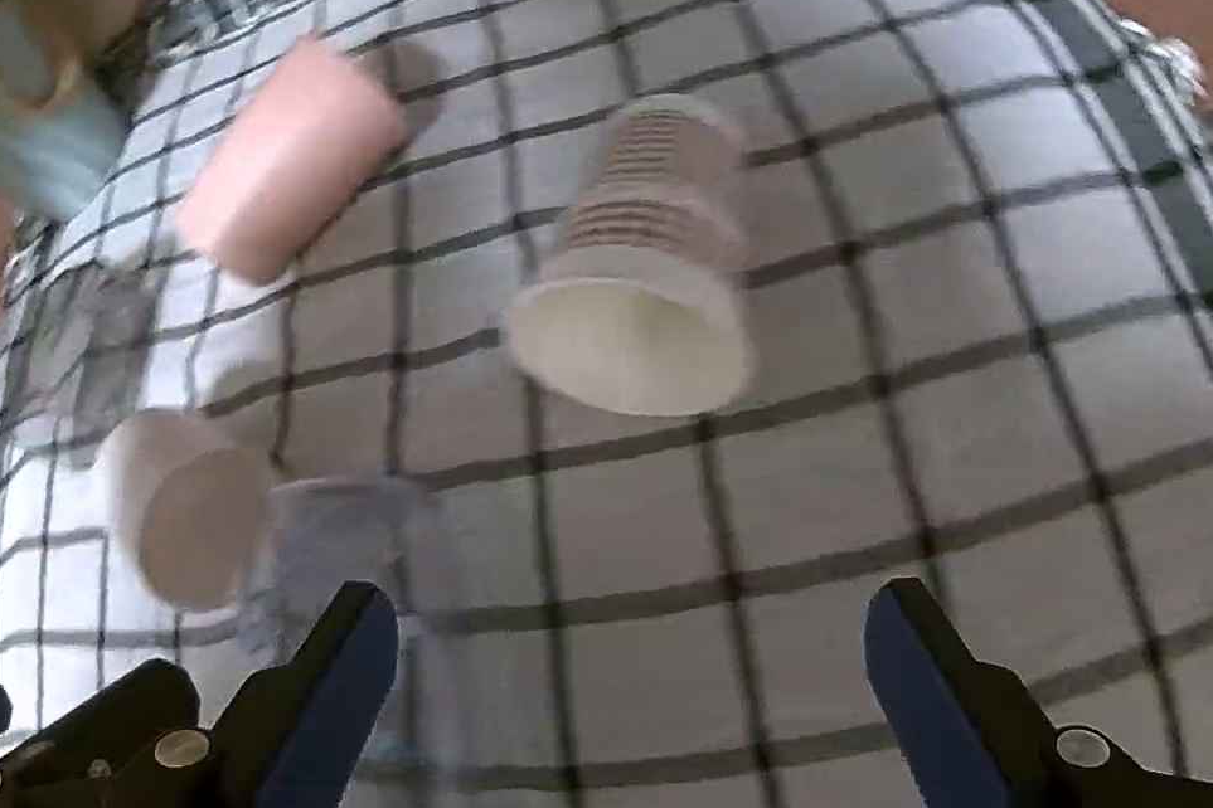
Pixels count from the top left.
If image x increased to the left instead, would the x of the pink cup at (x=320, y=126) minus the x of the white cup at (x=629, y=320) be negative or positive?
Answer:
positive
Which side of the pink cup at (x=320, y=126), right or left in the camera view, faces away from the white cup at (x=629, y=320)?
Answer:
left
